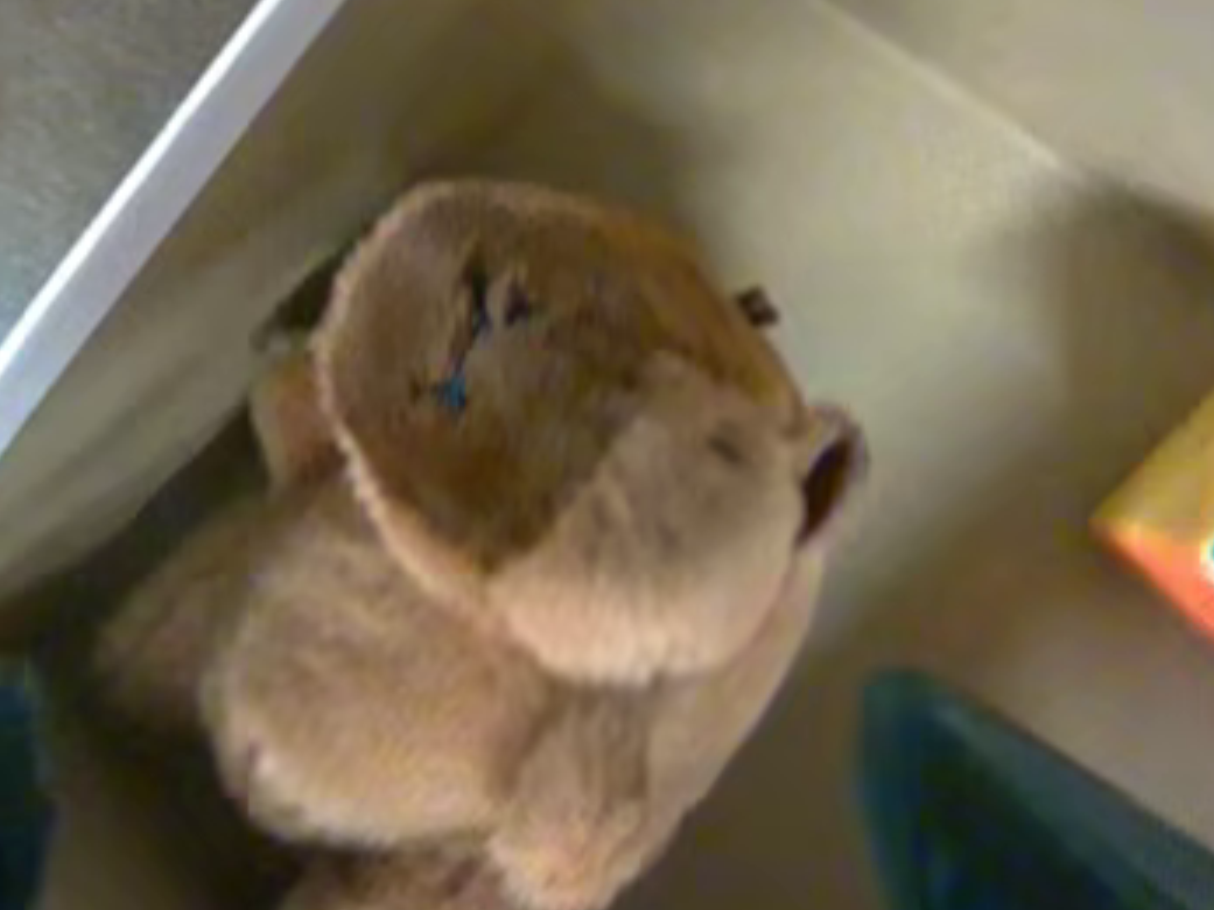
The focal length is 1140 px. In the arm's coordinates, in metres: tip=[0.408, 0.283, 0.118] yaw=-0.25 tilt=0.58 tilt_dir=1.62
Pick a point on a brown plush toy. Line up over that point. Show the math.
Brown plush toy: at (467, 642)
Going straight down, the gripper lands at: (526, 643)
Offset right in the picture: about -0.009 m
Offset up in the picture: about -0.001 m
Picture right, in the arm's axes = (cos(yaw), sin(yaw)) = (cos(-0.25), sin(-0.25)) = (0.969, -0.247)
Picture up, in the arm's axes = (-sin(yaw), cos(yaw)) = (0.247, 0.969)
Move = offset right * picture right + offset up * picture up = -0.009 * (0.969, -0.247) + (-0.001) * (0.247, 0.969) = (-0.009, 0.001) m
Goal = tip + move = (0.408, 0.283) + (-0.009, 0.001) = (0.399, 0.284) m
Length of the move = sqrt((-0.009)^2 + 0.001^2) = 0.009 m
Already lined up (within 0.02 m)? 0.009 < 0.02, so yes
